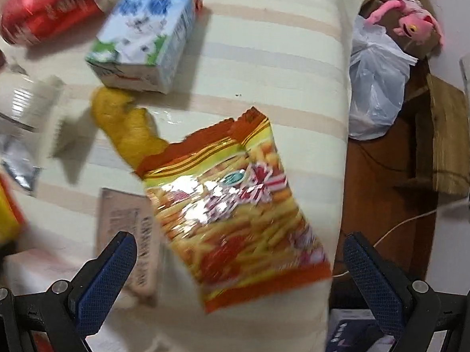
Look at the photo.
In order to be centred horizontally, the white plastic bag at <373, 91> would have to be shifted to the left.
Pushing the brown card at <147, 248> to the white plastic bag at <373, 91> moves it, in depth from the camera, farther
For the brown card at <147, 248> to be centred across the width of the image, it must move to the right.
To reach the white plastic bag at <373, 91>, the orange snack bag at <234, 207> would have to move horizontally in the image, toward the right.
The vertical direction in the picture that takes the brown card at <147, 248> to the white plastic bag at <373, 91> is up.
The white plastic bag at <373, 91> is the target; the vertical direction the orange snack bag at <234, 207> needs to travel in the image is up.
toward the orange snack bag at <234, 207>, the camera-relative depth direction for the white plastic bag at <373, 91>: closer
